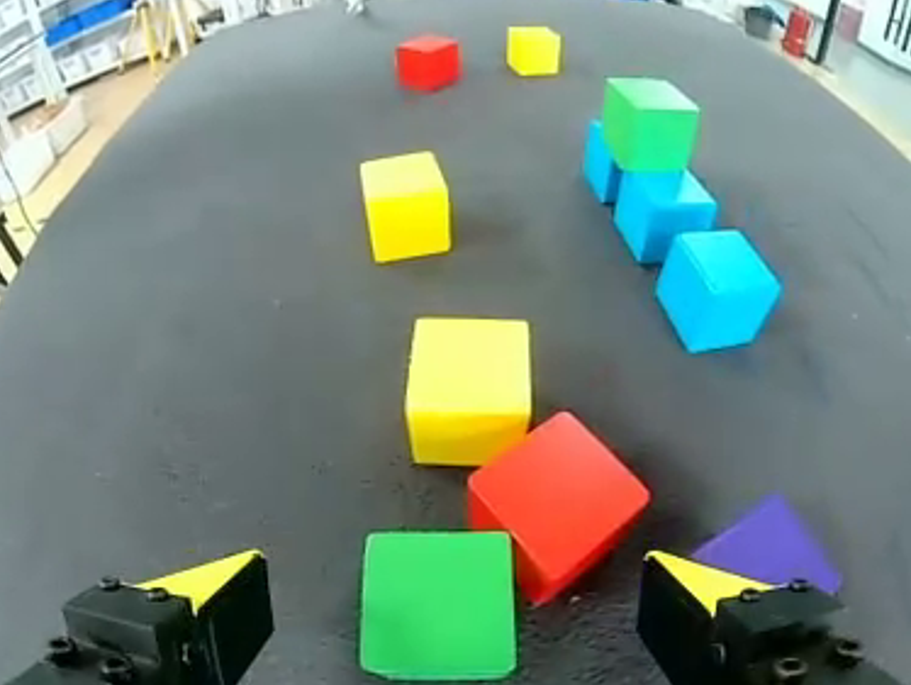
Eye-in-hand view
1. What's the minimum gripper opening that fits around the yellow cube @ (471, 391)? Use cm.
2.9 centimetres
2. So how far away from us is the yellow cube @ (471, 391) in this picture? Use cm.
12.2 centimetres
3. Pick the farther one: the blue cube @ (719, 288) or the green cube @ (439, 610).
the blue cube
